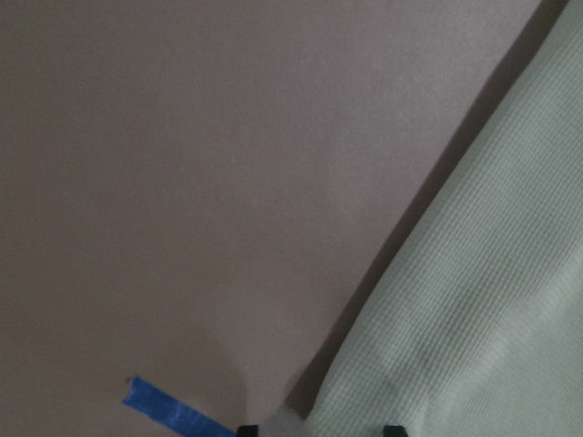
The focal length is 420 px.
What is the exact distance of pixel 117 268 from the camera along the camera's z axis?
139 millimetres

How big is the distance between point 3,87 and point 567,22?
0.719 feet

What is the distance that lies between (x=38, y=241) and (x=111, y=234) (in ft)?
0.069

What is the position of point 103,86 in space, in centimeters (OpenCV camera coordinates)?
(-5.8, -4.2, 13.1)

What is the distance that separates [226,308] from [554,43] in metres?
0.178

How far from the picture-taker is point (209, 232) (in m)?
0.148

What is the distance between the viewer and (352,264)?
0.167 metres

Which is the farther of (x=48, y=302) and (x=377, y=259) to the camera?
(x=377, y=259)

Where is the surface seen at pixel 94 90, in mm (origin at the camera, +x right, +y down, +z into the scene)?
(-61, -40, 131)

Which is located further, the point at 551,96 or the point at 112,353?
the point at 551,96

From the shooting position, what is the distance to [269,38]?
0.146 m

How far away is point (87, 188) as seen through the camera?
0.133 m

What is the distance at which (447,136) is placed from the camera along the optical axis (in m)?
0.174

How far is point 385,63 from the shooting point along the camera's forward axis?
16.2 cm

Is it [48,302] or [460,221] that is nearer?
[48,302]

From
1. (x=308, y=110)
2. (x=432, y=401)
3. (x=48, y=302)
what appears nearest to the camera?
(x=48, y=302)

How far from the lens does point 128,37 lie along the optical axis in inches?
5.19

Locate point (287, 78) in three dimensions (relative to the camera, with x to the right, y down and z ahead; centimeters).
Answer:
(-0.2, -5.0, 15.0)

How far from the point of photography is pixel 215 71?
0.142m

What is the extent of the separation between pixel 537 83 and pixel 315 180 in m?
0.110

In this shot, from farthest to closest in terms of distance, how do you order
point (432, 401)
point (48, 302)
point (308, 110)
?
point (432, 401) → point (308, 110) → point (48, 302)

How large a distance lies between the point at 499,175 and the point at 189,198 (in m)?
0.129

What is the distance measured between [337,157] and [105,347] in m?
0.105
